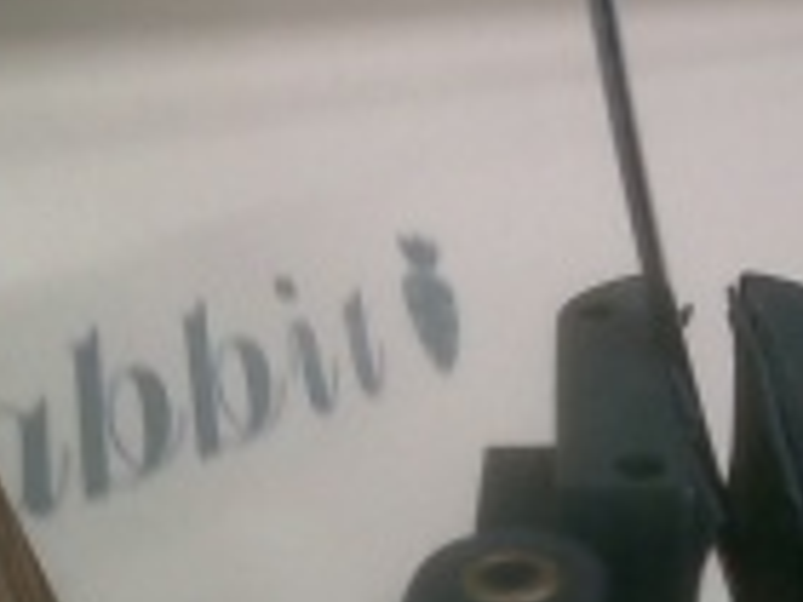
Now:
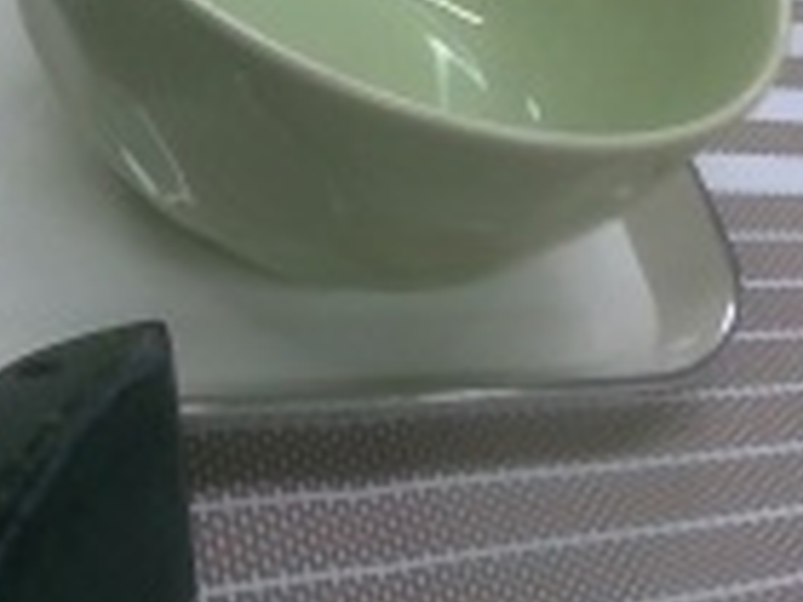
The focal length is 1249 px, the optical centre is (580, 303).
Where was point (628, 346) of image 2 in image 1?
out of view
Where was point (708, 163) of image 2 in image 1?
out of view
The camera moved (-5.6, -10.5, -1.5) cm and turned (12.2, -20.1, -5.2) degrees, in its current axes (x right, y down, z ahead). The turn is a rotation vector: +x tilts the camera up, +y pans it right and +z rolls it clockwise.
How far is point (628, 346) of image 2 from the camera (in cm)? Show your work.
Match in image 1: out of view, so can't triangulate
Estimated depth ≈ 23.0 cm
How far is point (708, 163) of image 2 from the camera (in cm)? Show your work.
Match in image 1: out of view, so can't triangulate
Estimated depth ≈ 28.1 cm
